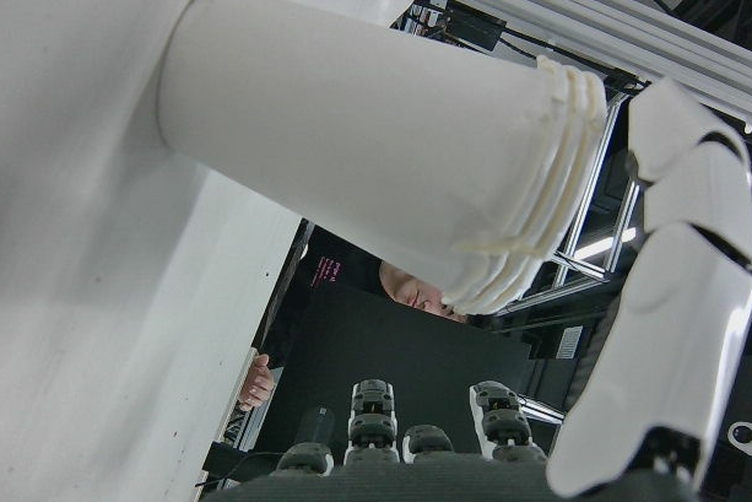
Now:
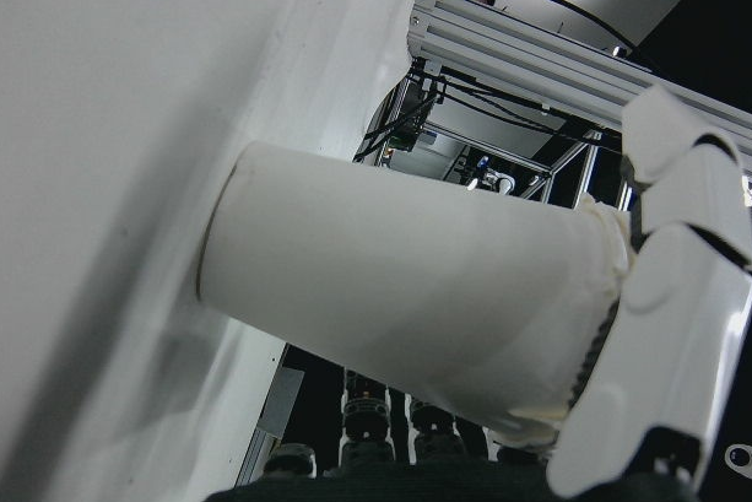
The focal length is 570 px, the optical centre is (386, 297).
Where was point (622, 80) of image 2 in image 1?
[624, 14]
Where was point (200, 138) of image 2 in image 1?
out of view
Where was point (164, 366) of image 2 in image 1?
[124, 168]
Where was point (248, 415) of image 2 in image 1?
[236, 319]
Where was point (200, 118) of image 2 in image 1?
out of view
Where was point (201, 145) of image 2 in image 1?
out of view
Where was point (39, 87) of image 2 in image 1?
out of view
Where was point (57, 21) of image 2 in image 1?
out of view
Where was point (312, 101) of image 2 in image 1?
out of view
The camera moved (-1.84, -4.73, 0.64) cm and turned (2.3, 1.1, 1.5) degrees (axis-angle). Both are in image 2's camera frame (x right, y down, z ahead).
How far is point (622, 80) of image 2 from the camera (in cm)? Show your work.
Match in image 1: (624, 14)
Lens distortion: small
Corrected for the turn = (624, 14) rotated by (-2.3, -1.1, -1.5) degrees = (600, 38)
Shift in y = 38 - 80 = -42 px
Pixels from centre = 38 - 297 = -259 px
Depth = (focal length · move down - pixels from centre · move ahead) / shift = (570 · (-4.73) - (-259) · 0.64) / (-42) = (-2696.1 - (-165.76)) / (-42) = -2530.34 / (-42) = 60.2 cm
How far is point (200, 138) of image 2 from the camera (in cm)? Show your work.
Match in image 1: out of view, so can't triangulate
Estimated depth ≈ 12.5 cm
